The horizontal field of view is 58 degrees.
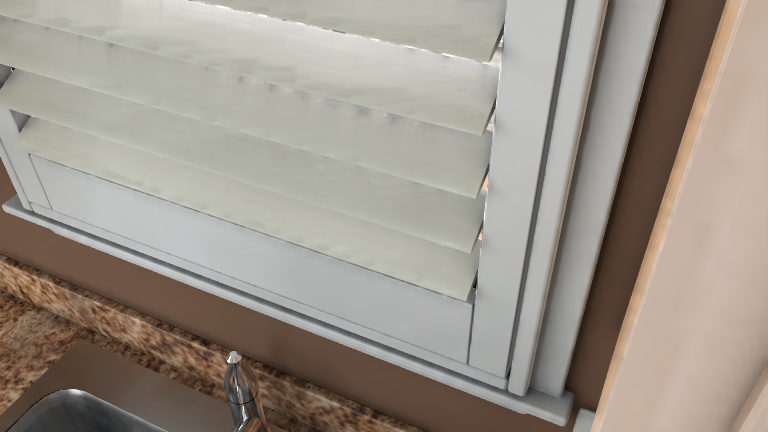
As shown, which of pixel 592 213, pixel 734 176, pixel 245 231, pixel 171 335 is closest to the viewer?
pixel 734 176

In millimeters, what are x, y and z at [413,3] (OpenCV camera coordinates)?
(25, -177, 580)

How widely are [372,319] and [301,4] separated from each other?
0.399 m

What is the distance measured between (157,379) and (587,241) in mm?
851

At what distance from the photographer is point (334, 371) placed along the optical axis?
41.11 inches

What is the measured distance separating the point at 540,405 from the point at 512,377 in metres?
0.052

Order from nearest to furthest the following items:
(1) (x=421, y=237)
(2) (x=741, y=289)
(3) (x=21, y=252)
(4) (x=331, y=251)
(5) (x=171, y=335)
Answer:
(2) (x=741, y=289)
(1) (x=421, y=237)
(4) (x=331, y=251)
(5) (x=171, y=335)
(3) (x=21, y=252)

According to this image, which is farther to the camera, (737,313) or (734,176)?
(737,313)

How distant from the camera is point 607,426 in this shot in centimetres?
36.2

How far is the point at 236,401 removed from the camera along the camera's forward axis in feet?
3.300

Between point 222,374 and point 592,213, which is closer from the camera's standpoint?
point 592,213

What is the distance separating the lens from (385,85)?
2.060 feet

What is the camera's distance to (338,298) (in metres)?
0.855

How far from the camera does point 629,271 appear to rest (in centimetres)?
68.4

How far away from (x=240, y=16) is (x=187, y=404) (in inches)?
28.68

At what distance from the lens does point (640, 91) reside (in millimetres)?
552

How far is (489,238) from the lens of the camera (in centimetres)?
68.2

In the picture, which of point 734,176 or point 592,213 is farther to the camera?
point 592,213

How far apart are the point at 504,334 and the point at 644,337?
450 millimetres

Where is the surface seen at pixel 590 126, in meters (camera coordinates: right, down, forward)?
(0.175, -0.076, 0.587)

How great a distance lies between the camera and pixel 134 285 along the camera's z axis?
116.5 centimetres

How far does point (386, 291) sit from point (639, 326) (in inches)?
19.97

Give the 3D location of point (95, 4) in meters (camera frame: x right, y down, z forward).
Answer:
(-0.313, -0.229, 0.753)
